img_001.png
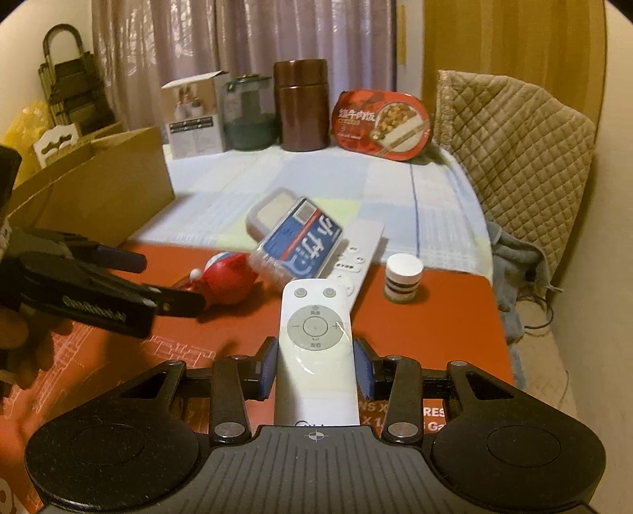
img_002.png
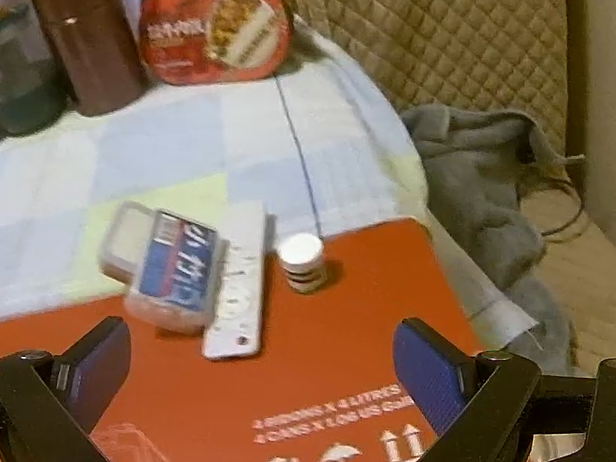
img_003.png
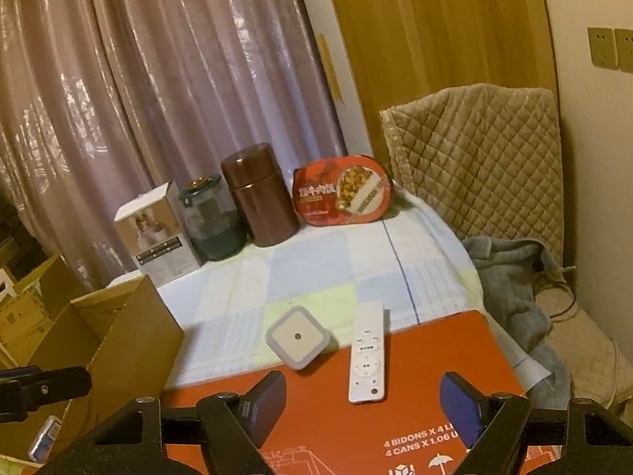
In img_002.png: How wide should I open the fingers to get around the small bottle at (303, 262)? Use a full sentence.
A gripper closing on the small bottle at (303, 262) needs an opening of about 33 millimeters.
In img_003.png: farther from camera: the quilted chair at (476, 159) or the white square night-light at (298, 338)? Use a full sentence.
Of the quilted chair at (476, 159) and the white square night-light at (298, 338), the camera is farther from the quilted chair.
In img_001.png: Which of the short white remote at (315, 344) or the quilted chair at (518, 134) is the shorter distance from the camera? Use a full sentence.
Comparing the short white remote at (315, 344) with the quilted chair at (518, 134), the nearer to the camera is the short white remote.
